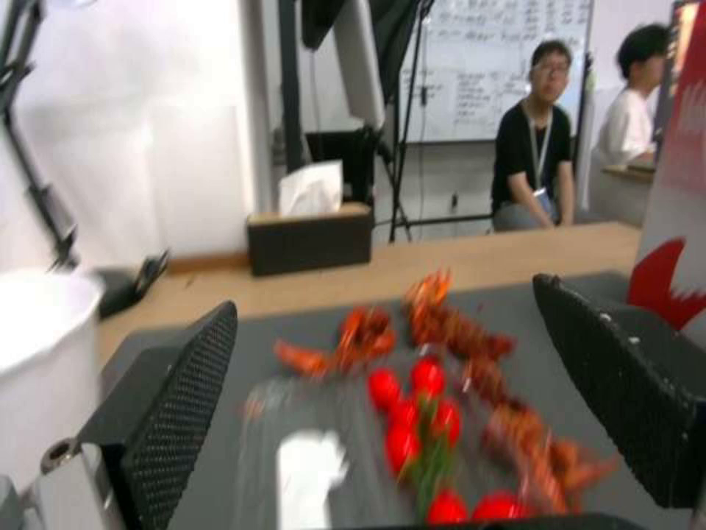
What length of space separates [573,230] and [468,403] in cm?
63.9

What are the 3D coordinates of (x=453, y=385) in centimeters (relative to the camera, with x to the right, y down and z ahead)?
(9.4, 8.1, 33.1)

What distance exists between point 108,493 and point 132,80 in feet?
2.348

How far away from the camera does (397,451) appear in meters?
0.264

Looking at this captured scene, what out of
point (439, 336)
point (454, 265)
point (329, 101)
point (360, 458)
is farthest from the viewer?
point (329, 101)

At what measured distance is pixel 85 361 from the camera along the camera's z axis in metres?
0.310

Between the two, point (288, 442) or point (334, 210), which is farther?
point (334, 210)

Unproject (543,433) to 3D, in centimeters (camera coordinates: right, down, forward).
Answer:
(14.0, 9.0, 25.9)

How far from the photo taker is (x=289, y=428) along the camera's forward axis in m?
0.310

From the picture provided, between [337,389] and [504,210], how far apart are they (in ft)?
6.295

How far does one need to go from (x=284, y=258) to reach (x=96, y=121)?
0.384 m

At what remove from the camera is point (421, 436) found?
10.87 inches

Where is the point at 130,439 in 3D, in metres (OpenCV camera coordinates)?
(-0.043, 0.025, 0.069)

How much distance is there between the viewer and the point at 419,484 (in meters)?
0.244

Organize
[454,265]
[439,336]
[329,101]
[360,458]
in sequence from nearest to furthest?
[360,458] → [439,336] → [454,265] → [329,101]

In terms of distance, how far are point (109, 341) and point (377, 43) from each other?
1015 mm

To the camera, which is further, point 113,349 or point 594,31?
point 594,31

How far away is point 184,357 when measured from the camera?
0.089 metres

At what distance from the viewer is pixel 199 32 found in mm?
629

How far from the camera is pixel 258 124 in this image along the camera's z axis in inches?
31.99

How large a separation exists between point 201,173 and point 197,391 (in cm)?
62.7

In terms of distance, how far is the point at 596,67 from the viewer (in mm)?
2770
